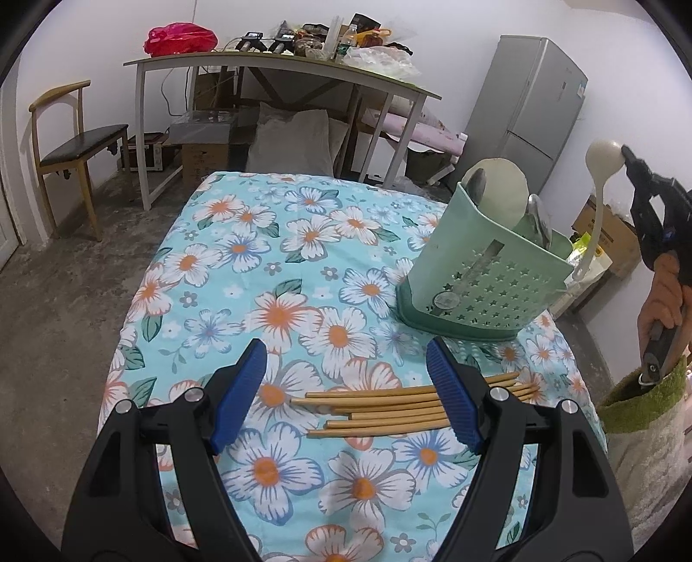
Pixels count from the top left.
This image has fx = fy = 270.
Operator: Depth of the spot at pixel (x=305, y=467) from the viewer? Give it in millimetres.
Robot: 143
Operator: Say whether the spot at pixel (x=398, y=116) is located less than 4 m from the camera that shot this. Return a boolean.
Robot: True
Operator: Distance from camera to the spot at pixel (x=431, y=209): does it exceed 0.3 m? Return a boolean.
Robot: True
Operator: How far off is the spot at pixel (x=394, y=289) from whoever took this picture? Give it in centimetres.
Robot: 29.5
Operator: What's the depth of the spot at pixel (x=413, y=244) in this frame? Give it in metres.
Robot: 0.351
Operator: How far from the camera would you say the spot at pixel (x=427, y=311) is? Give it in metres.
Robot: 0.259
